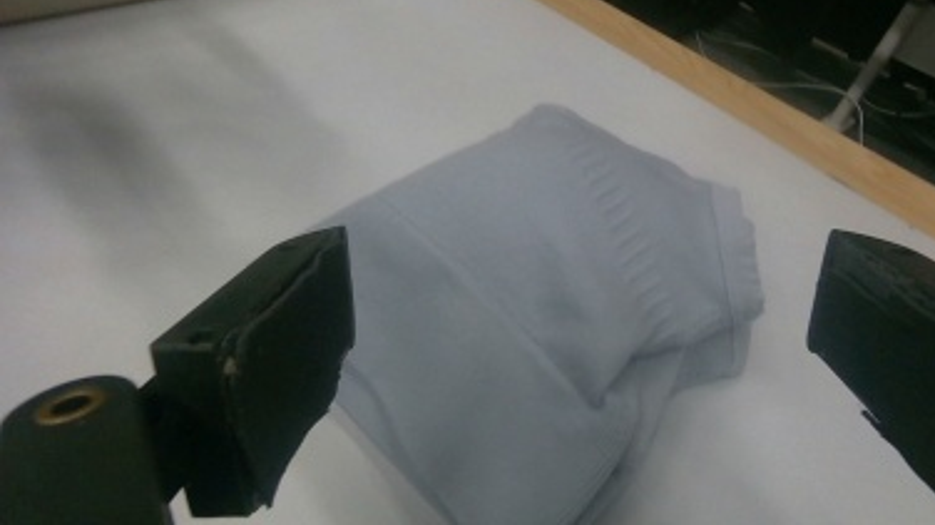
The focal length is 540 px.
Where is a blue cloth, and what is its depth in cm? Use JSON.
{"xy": [555, 272], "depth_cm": 18.9}
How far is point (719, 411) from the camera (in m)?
0.226
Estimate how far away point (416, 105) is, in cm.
33.7
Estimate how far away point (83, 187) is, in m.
0.253
